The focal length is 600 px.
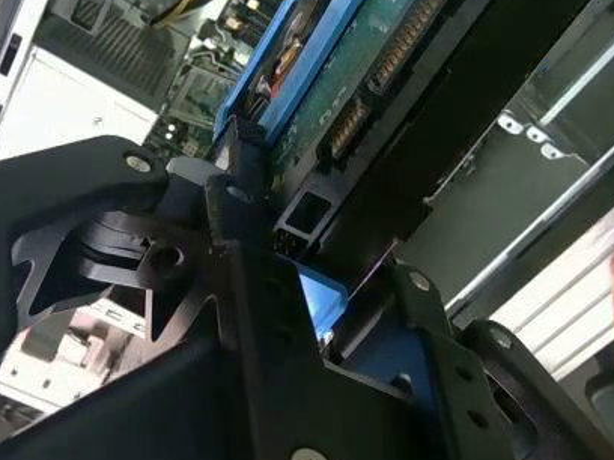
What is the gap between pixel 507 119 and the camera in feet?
1.16

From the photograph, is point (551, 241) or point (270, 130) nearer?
point (270, 130)

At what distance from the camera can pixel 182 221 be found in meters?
0.11

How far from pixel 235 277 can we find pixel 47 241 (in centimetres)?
3.0

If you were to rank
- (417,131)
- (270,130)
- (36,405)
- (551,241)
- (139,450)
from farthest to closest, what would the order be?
(36,405) > (551,241) > (270,130) > (417,131) > (139,450)

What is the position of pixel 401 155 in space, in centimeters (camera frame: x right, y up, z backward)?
(1.8, 1.4, -11.7)

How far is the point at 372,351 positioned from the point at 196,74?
0.39 meters

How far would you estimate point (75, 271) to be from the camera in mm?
102

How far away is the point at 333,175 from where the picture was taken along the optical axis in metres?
0.12

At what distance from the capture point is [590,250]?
61.1 cm

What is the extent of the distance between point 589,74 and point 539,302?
353mm

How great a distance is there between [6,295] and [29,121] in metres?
0.31

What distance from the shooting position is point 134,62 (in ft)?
1.24

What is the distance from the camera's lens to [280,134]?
0.475ft

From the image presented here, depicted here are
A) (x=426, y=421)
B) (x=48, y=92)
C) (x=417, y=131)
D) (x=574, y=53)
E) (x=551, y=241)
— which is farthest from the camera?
(x=574, y=53)

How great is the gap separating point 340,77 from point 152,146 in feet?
1.35

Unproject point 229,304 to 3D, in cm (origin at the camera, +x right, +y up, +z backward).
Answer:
(-1.1, -1.0, -8.4)

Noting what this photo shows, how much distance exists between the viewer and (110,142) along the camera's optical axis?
10.7 centimetres

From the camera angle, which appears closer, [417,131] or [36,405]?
[417,131]

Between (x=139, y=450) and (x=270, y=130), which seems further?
(x=270, y=130)

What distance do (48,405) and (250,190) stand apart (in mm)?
715

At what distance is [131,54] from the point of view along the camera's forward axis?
15.01 inches

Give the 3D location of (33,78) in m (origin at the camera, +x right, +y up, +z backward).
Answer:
(-0.157, 0.087, -0.329)
